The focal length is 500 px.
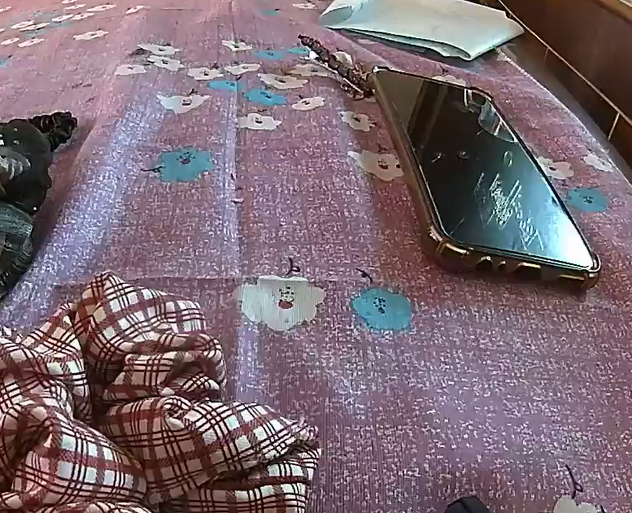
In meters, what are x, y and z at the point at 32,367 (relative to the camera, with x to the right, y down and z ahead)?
(-0.053, 0.019, 0.081)

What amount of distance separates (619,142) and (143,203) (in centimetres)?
50.0

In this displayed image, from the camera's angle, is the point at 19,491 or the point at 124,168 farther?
the point at 124,168

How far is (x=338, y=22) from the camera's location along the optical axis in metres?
0.377

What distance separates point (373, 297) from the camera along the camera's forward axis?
0.160 metres

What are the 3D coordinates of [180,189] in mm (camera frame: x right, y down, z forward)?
(-52, -27, 192)

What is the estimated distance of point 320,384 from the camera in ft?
0.440

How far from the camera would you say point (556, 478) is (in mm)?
120

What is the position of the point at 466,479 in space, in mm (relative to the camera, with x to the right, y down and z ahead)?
(41, 56, 118)

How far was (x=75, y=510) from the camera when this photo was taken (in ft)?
0.227

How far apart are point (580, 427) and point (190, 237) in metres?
0.144

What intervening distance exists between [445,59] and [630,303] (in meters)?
0.232

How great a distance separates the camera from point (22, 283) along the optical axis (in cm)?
14.4

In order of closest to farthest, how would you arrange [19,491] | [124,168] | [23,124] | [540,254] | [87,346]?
[19,491] < [87,346] < [23,124] < [540,254] < [124,168]

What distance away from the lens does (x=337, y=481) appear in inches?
4.47

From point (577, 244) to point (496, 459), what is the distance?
0.107 meters

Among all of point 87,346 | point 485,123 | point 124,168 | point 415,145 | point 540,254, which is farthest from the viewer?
point 485,123

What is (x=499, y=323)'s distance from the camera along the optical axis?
6.29 inches

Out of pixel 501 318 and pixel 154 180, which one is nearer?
pixel 501 318

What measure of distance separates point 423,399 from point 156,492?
0.261 feet

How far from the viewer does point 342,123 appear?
0.807 feet

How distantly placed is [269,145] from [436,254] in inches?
3.65

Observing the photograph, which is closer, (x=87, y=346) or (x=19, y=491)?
(x=19, y=491)
